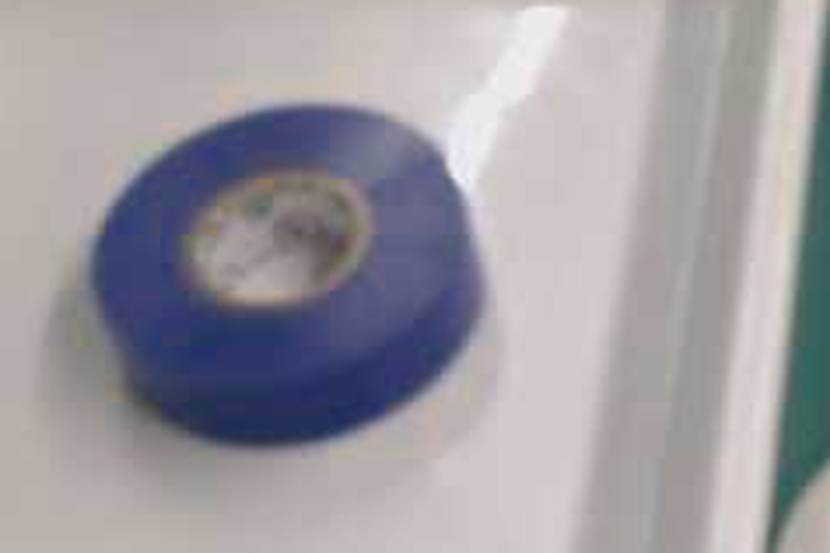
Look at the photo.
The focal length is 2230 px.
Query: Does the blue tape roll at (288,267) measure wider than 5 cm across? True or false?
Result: True
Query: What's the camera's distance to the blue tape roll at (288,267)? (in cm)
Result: Depth: 44.6 cm.
